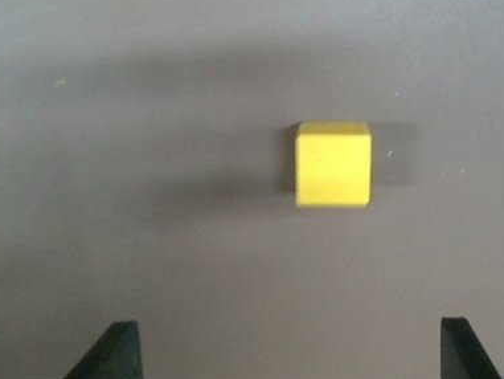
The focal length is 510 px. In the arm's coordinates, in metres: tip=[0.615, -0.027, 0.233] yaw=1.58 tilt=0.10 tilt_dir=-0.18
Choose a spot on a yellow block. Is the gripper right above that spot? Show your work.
Yellow block: pixel (331, 147)
Going straight down, the gripper lands at: (311, 172)
Offset right in the image ≈ 0.014 m
Offset up in the image ≈ 0.017 m
Image right, in the arm's axes = (cos(yaw), sin(yaw)) = (cos(1.58), sin(1.58)) = (-0.009, 1.000)
Image up, in the arm's axes = (-sin(yaw), cos(yaw)) = (-1.000, -0.009)
Move = offset right * image right + offset up * image up = 0.014 * (-0.009, 1.000) + 0.017 * (-1.000, -0.009) = (-0.017, 0.014) m
Target = tip + move = (0.615, -0.027) + (-0.017, 0.014) = (0.598, -0.013) m
Length of the move = sqrt((-0.017)^2 + 0.014^2) = 0.022 m
Lined up (within 0.02 m)? 0.022 >= 0.02, so no
